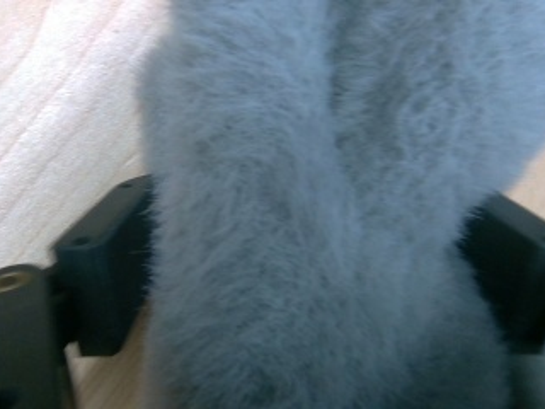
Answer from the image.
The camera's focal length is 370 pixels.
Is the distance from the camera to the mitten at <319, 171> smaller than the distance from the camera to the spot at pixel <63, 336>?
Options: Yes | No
No
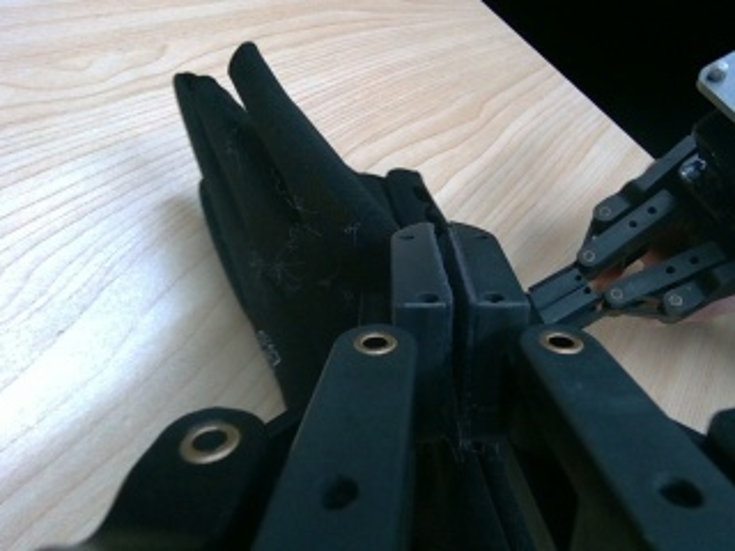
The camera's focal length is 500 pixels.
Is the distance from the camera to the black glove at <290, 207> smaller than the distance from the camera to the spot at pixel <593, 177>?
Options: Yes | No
Yes
